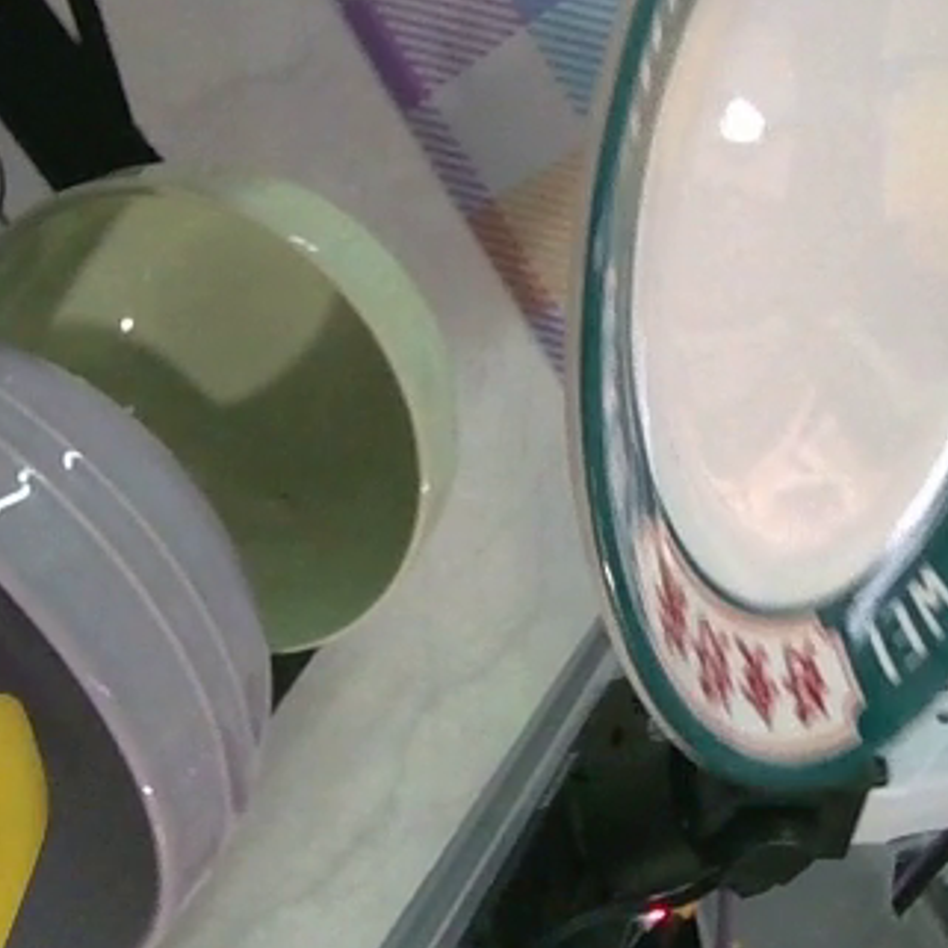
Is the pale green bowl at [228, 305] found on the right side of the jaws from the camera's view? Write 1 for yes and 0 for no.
0
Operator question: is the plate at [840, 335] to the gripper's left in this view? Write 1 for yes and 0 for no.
0
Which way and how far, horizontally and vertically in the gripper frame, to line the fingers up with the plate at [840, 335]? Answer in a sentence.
It's 1.9 inches right and 1.4 inches down.
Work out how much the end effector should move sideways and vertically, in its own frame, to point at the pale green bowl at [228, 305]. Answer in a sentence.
It's 4.9 inches left and 3.6 inches down.
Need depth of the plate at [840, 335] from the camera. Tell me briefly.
Depth: 9.4 inches.
